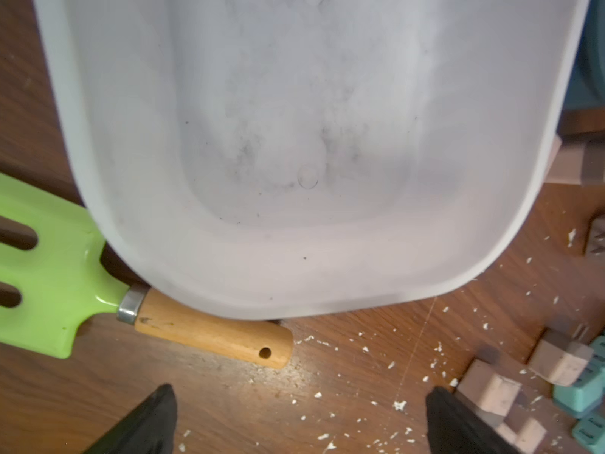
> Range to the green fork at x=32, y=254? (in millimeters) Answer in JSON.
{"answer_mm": 103}
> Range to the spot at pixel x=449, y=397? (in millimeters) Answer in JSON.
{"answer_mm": 82}
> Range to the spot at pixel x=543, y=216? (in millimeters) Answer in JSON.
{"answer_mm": 232}
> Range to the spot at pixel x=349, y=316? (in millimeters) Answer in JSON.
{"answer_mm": 179}
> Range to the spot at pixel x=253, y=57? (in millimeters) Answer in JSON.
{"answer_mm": 122}
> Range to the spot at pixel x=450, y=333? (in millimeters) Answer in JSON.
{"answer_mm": 225}
